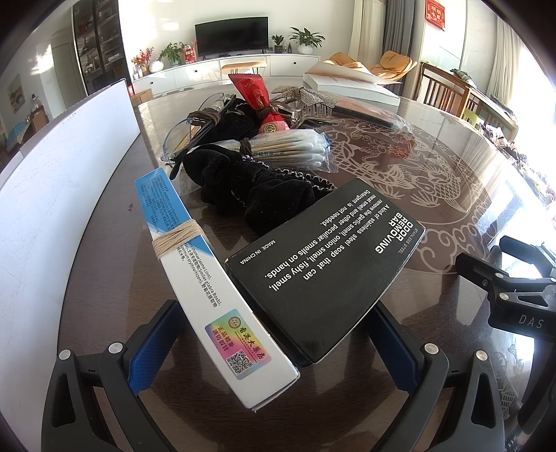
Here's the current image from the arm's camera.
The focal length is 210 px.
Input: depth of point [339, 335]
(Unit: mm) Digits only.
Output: 74
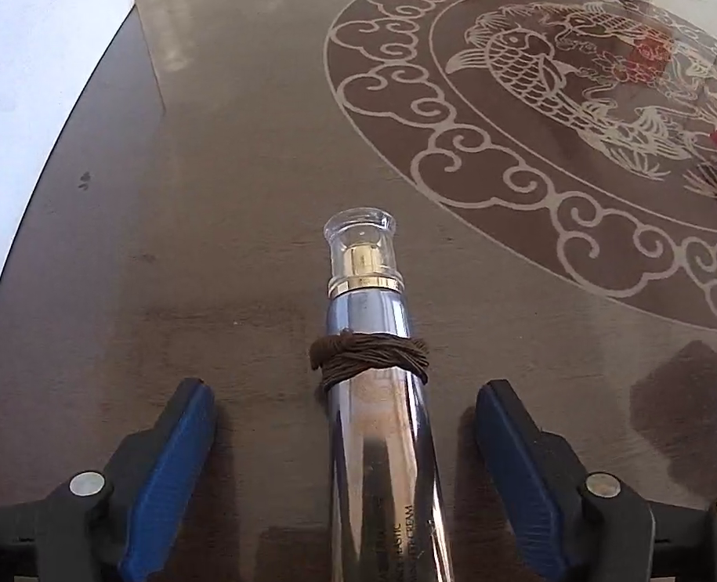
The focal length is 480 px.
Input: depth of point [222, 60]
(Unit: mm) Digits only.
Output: 223
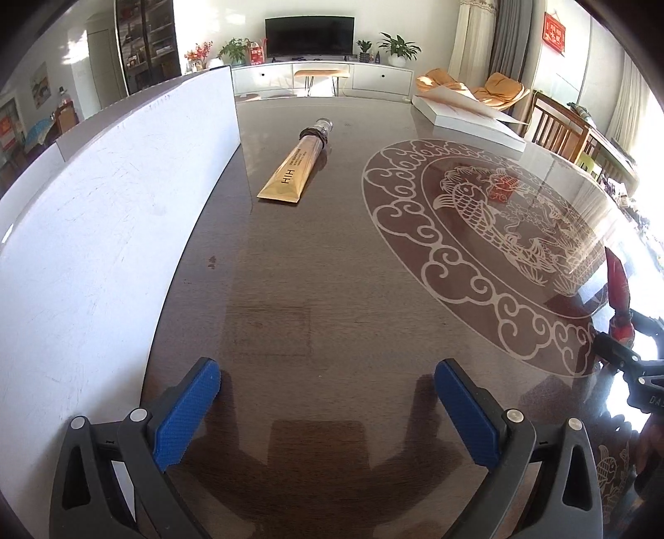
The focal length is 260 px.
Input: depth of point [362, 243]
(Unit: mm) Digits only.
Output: 163
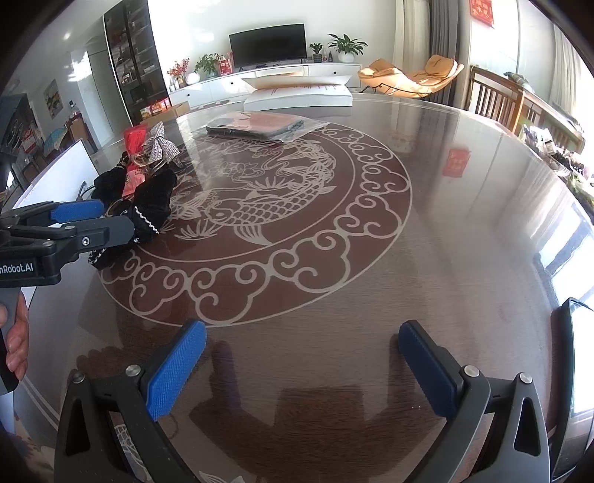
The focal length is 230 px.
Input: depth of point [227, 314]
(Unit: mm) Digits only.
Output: 130
